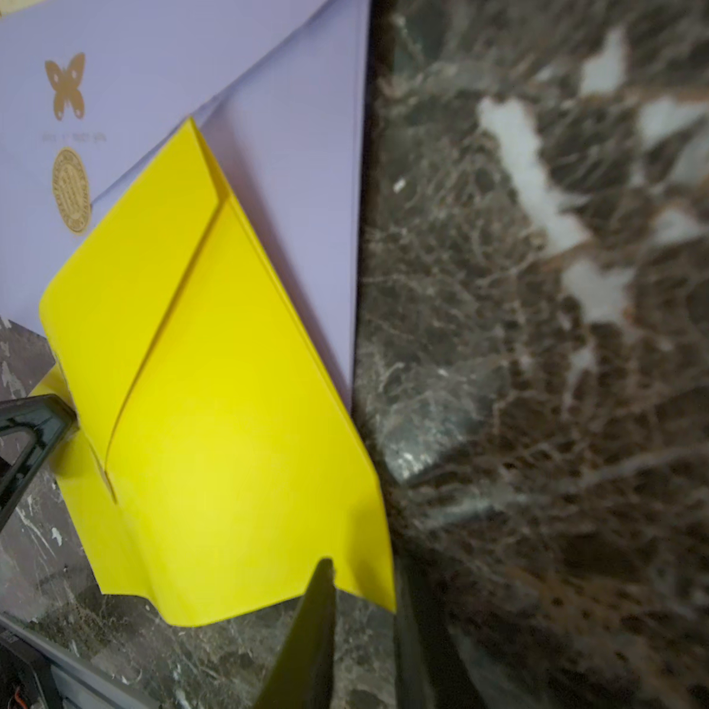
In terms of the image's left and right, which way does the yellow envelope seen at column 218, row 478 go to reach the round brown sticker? left
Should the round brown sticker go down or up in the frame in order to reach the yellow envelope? down
